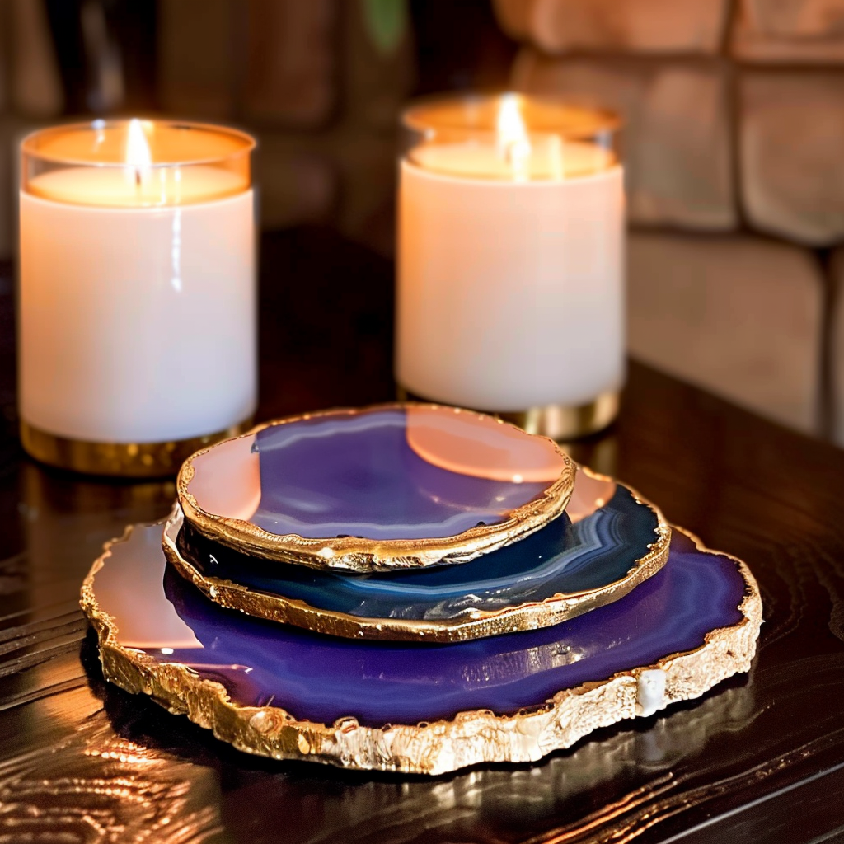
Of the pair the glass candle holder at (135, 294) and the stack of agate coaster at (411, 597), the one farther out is the glass candle holder.
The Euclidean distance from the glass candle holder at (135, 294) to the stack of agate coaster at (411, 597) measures 7.0 inches.
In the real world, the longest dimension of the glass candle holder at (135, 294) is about 4.5 inches.
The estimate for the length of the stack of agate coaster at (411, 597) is 6.8 inches.
